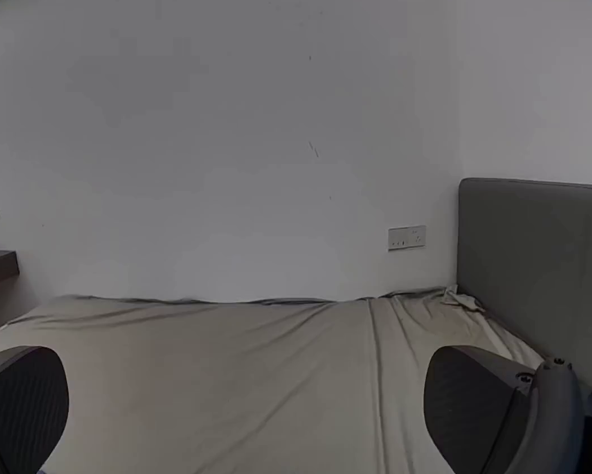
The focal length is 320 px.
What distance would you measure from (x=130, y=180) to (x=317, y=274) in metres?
0.923

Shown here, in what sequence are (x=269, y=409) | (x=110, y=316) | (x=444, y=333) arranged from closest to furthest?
(x=269, y=409) < (x=444, y=333) < (x=110, y=316)

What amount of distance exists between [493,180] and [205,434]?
1222 mm

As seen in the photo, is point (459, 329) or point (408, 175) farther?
point (408, 175)

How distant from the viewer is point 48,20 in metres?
1.053

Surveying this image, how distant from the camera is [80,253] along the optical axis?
132.6cm

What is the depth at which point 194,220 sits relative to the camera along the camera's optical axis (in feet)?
4.326

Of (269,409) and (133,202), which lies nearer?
(269,409)

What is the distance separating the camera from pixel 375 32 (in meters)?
1.190

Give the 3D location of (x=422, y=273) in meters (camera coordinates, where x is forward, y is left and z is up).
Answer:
(1.420, -0.583, -0.175)

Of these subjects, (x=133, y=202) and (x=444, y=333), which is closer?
(x=444, y=333)

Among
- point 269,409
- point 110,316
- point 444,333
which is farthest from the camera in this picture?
point 110,316

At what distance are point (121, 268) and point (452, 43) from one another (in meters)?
1.874

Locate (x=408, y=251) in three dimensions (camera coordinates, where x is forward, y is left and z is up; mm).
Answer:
(1394, -502, -72)

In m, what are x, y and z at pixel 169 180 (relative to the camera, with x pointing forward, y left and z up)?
(1.277, 0.539, 0.236)

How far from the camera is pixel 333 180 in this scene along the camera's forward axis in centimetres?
131.3

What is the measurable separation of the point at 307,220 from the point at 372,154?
39.1cm

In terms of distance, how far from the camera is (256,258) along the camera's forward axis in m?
1.367

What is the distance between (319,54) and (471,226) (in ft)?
3.138

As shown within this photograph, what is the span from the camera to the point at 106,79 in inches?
45.68

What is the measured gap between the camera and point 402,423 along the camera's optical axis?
2.148 ft

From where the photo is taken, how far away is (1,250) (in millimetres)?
1295

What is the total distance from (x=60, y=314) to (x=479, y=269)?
5.868 feet
